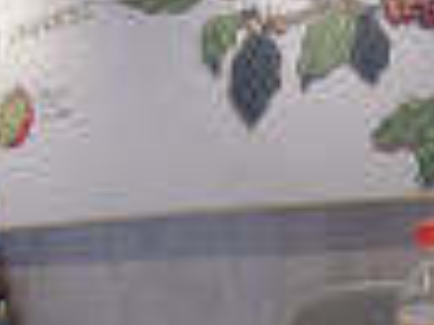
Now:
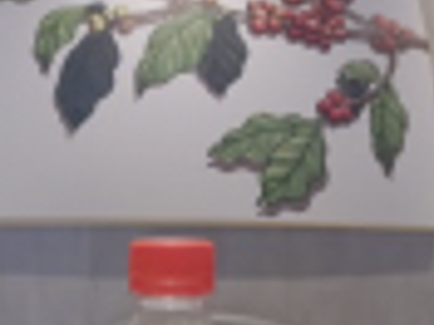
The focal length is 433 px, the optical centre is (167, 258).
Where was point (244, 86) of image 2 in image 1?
[392, 73]
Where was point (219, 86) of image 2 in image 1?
[371, 75]
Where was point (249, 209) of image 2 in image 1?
[410, 185]
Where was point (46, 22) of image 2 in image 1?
[207, 29]
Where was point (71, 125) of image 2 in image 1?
[249, 121]
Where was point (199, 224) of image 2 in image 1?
[370, 201]
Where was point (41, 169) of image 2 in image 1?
[226, 163]
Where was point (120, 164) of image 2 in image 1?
[297, 153]
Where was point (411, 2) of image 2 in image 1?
out of view
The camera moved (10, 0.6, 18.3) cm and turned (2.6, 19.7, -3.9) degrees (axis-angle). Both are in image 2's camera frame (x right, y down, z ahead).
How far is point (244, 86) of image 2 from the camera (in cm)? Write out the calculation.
In image 1: (392, 73)
Lens distortion: too large to triangulate
Depth ≈ 123.1 cm
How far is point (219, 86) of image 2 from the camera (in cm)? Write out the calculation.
In image 1: (371, 75)
Lens distortion: too large to triangulate
Depth ≈ 122.7 cm
